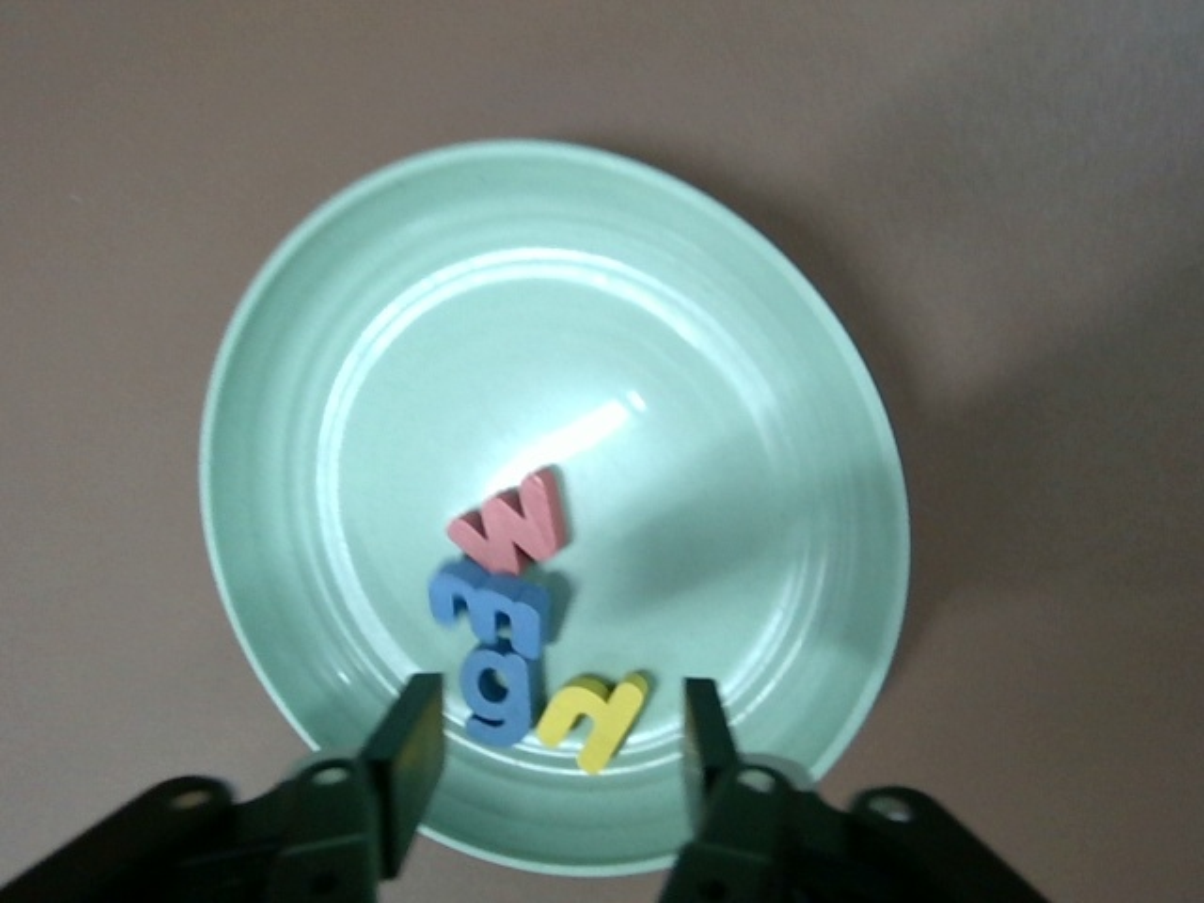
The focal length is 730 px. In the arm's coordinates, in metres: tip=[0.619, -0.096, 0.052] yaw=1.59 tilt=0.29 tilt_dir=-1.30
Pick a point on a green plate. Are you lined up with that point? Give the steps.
Green plate: pixel (499, 309)
Going straight down, the gripper lands at: (621, 645)
Offset right in the picture ~ -0.033 m
Offset up in the picture ~ 0.097 m
Picture right, in the arm's axes = (cos(yaw), sin(yaw)) = (cos(1.59), sin(1.59)) = (-0.019, 1.000)
Picture up, in the arm's axes = (-sin(yaw), cos(yaw)) = (-1.000, -0.019)
Move = offset right * picture right + offset up * picture up = -0.033 * (-0.019, 1.000) + 0.097 * (-1.000, -0.019) = (-0.096, -0.035) m
Target = tip + move = (0.619, -0.096) + (-0.096, -0.035) = (0.523, -0.131) m
Distance to move = sqrt((-0.096)**2 + (-0.035)**2) = 0.102 m
Lined up (within 0.02 m)? 0.102 >= 0.02, so no
